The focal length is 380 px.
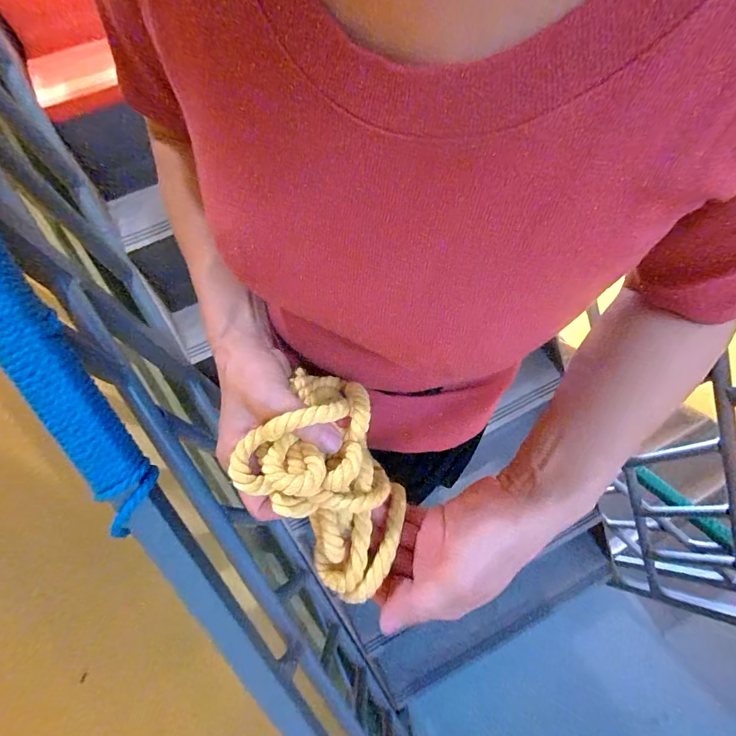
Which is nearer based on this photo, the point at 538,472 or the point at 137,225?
the point at 538,472

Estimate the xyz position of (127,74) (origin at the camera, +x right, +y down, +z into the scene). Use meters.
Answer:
(-0.156, -0.189, 0.246)

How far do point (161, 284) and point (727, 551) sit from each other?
1.86 metres

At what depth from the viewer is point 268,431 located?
0.809 feet

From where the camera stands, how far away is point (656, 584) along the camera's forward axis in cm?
134.3

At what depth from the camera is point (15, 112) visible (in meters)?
0.62

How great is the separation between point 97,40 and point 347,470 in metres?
1.33

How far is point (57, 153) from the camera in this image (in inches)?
27.87

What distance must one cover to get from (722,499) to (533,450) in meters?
1.05

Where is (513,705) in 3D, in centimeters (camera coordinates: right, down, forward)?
(73.1, 169.3, 190.8)

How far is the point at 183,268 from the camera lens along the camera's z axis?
108.3 centimetres

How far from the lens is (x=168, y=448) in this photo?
0.58m

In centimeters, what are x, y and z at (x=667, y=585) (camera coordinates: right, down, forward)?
(102.8, 74.8, 130.7)

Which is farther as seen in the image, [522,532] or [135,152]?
[135,152]

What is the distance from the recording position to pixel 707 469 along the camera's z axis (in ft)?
3.23

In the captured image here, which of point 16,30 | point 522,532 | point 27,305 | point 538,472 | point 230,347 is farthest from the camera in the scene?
point 16,30

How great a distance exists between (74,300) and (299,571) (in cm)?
85.1

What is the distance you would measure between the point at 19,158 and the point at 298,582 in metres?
1.04

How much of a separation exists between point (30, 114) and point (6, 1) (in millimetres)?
439

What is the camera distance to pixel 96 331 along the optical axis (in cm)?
52.7

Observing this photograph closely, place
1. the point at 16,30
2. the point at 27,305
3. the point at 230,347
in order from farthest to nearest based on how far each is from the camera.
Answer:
the point at 16,30, the point at 27,305, the point at 230,347

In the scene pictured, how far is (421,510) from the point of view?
0.31 m

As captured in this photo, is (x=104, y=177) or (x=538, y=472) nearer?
(x=538, y=472)
